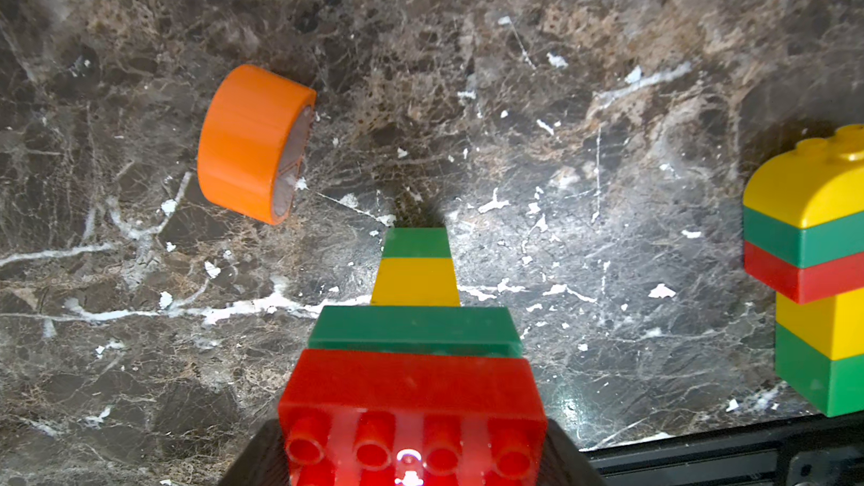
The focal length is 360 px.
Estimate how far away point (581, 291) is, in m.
0.204
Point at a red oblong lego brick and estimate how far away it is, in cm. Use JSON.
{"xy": [480, 393], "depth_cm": 8.8}
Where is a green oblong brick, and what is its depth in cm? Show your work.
Location: (466, 331)
Endpoints: (314, 328), (516, 332)
Size in the image = sqrt((516 - 314)**2 + (332 - 328)**2) = 202 px
Real size ~ 6.2 cm
Depth = focal length * real size / size in the image = 360 * 6.2 / 202 = 11.0 cm
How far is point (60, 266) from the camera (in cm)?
21.1
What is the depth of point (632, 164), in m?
0.177
